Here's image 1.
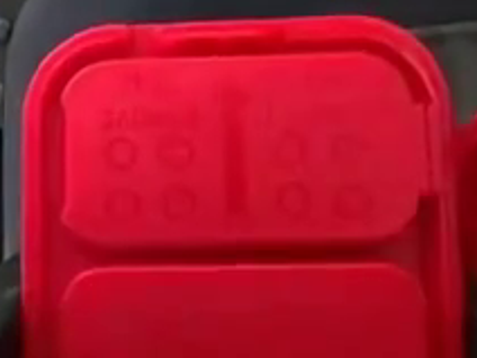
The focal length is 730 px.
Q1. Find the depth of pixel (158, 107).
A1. Around 0.081 metres

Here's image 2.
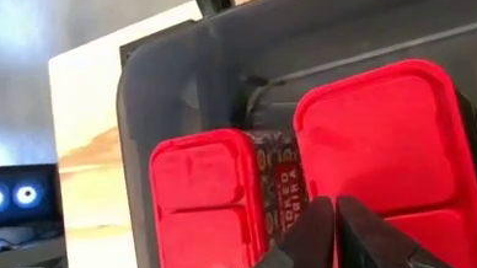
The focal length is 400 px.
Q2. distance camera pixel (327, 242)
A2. Around 0.074 metres

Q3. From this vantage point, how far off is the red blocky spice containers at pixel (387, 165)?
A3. Around 0.106 metres

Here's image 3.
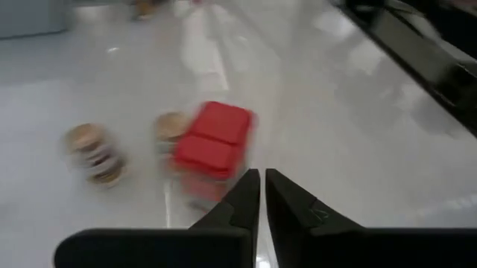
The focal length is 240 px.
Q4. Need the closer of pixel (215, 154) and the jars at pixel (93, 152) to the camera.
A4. Pixel (215, 154)

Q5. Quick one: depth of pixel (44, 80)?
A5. Around 0.319 metres

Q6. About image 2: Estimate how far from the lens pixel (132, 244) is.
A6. Around 0.291 metres

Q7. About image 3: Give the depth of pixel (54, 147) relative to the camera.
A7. Around 0.255 metres

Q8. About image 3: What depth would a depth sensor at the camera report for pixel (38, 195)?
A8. Around 0.220 metres

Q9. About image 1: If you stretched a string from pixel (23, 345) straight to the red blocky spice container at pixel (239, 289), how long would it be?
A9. Around 0.025 metres

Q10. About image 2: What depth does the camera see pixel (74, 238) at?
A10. Around 0.328 metres

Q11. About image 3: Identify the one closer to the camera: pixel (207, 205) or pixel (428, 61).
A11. Pixel (207, 205)

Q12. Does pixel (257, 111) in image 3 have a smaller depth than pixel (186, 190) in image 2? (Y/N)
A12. N

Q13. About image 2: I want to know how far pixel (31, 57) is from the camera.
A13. Around 1.965 metres

